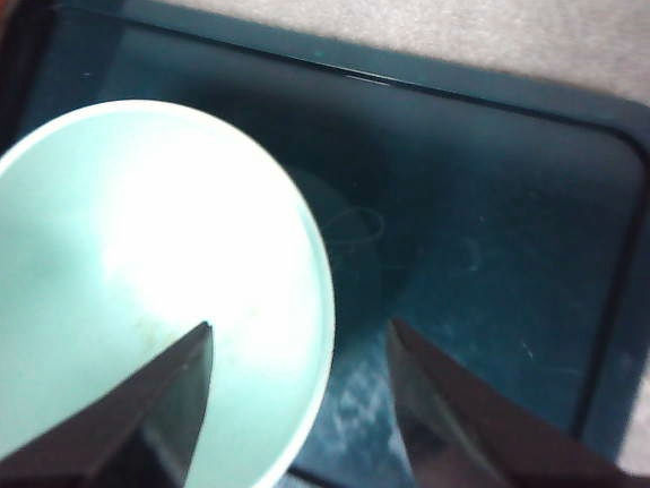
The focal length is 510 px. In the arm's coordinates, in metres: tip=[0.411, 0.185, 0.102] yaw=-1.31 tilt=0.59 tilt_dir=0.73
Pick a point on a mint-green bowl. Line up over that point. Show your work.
Mint-green bowl: at (136, 221)
Going straight down, the gripper lands at: (314, 333)
Error right in the picture ≈ -0.075 m
Error up in the picture ≈ 0.036 m
Picture right, in the arm's axes = (cos(yaw), sin(yaw)) = (cos(-1.31), sin(-1.31)) = (0.258, -0.966)
Picture up, in the arm's axes = (-sin(yaw), cos(yaw)) = (0.966, 0.258)
Move = error right · picture right + error up · picture up = -0.075 · (0.258, -0.966) + 0.036 · (0.966, 0.258) = (0.015, 0.082) m
Target = tip + move = (0.411, 0.185) + (0.015, 0.082) = (0.426, 0.267) m
Distance to move = √(0.015² + 0.082²) = 0.083 m
Lined up to begin with (within 0.02 m)? 0.083 ≥ 0.02, so no
